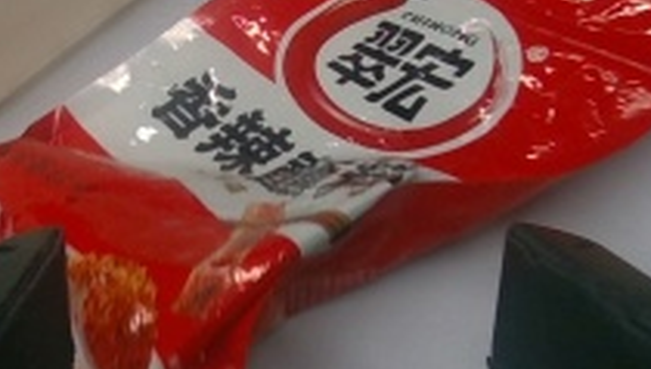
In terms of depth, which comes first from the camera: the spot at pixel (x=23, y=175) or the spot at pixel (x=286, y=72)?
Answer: The spot at pixel (x=23, y=175).
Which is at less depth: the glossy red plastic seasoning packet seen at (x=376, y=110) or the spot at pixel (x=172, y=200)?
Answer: The spot at pixel (x=172, y=200).
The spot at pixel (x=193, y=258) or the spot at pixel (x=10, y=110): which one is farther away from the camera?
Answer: The spot at pixel (x=10, y=110).
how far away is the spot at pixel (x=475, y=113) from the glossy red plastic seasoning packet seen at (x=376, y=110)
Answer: 3.0 centimeters.
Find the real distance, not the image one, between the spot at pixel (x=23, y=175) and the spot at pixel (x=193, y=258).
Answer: 7.3 centimeters.
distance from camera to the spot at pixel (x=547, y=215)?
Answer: 19.1 centimeters.
